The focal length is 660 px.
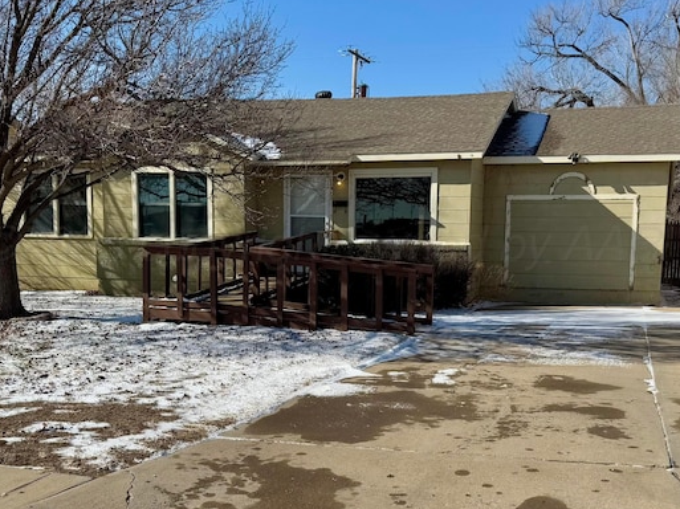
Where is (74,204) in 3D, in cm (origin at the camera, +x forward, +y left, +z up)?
(1462, 597, 112)

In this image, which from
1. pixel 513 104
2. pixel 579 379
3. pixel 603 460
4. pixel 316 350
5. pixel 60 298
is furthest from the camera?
pixel 513 104

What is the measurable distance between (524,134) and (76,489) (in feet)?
43.6

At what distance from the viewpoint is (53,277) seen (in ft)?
48.8

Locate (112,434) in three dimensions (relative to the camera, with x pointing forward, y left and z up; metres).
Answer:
(4.83, 1.69, -1.33)

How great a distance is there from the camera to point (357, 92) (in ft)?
79.9

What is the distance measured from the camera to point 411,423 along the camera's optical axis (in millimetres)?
5166

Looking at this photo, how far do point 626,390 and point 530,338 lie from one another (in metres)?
2.67

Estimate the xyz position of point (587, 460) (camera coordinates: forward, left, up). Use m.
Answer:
(4.34, -1.62, -1.34)

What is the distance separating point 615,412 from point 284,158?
903 cm

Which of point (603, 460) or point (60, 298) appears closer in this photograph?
point (603, 460)

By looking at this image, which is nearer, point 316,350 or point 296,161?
point 316,350

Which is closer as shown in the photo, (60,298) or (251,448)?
(251,448)

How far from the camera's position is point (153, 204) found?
13761mm

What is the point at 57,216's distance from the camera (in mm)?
14708

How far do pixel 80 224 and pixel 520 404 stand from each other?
38.7 ft

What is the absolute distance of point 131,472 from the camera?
13.5 ft

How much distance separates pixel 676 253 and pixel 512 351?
11.6 meters

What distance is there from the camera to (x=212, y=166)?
12.6 metres

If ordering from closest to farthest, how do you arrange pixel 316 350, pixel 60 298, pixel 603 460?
pixel 603 460 → pixel 316 350 → pixel 60 298

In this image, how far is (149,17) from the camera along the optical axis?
8.39 meters

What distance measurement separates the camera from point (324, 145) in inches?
545

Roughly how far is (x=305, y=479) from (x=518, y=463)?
139cm
